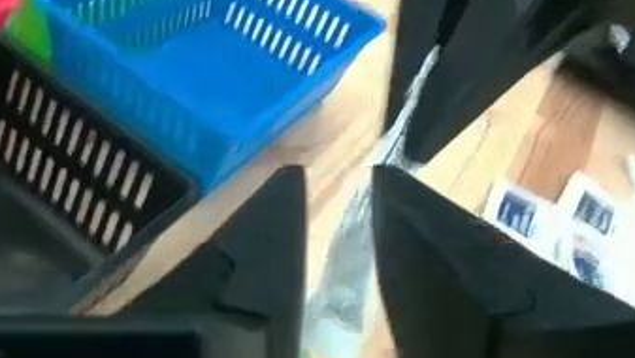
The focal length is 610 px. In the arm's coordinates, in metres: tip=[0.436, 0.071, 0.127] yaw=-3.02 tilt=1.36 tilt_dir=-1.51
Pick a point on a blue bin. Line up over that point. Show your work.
Blue bin: at (210, 40)
Spot straight below the gripper: below the picture
Error right in the picture ≈ -0.027 m
Error up in the picture ≈ 0.244 m
Picture right, in the arm's axes = (cos(yaw), sin(yaw)) = (cos(-3.02), sin(-3.02)) = (-0.993, -0.121)
Picture up, in the arm's axes = (-sin(yaw), cos(yaw)) = (0.121, -0.993)
Move = error right × picture right + error up × picture up = -0.027 × (-0.993, -0.121) + 0.244 × (0.121, -0.993) = (0.056, -0.239) m
Goal = tip + move = (0.436, 0.071) + (0.056, -0.239) = (0.492, -0.168) m
Length of the move = √(0.056² + (-0.239)²) = 0.245 m
Lined up already (within 0.02 m)? 0.245 ≥ 0.02, so no
